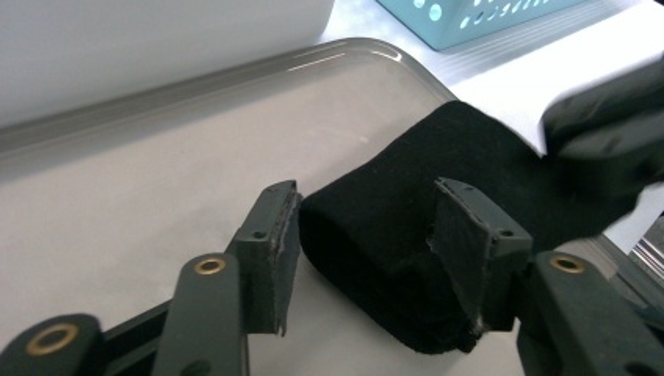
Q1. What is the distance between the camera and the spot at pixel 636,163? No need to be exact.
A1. The spot at pixel 636,163 sits about 0.10 m away.

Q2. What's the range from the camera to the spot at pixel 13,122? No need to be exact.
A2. The spot at pixel 13,122 sits about 0.13 m away.

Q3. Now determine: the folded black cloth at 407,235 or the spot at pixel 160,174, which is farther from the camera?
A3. That's the spot at pixel 160,174.

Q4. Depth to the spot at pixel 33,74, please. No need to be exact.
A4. Close to 0.12 m.

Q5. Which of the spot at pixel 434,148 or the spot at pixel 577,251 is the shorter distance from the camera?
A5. It's the spot at pixel 434,148.

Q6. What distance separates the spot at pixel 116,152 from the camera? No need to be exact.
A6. 0.14 m, roughly.

